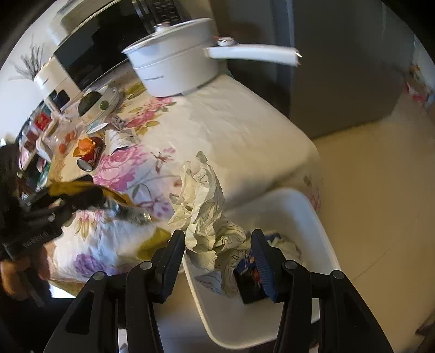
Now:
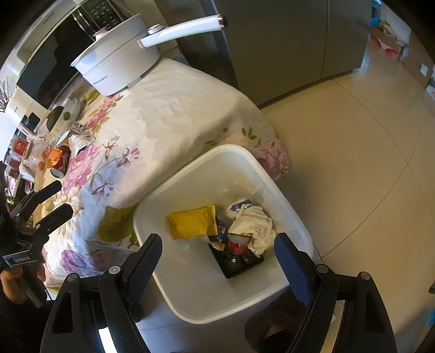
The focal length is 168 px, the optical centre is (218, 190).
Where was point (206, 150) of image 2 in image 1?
[269, 189]
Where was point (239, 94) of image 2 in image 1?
[310, 143]
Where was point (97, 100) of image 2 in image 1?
[140, 96]
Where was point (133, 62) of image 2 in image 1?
[194, 69]
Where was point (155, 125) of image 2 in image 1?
[224, 151]
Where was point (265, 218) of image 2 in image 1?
[297, 256]
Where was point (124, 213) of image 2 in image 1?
hidden
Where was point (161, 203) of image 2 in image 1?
hidden
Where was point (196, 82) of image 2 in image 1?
[267, 115]
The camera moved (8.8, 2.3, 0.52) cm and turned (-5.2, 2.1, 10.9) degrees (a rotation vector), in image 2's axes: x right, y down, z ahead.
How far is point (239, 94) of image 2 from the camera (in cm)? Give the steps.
Match in image 1: (310, 143)
Lens distortion: too large to triangulate
Depth by eye ≈ 22.0 cm
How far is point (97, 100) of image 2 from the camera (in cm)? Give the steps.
Match in image 1: (140, 96)
Lens distortion: too large to triangulate
Depth by eye ≈ 38.7 cm
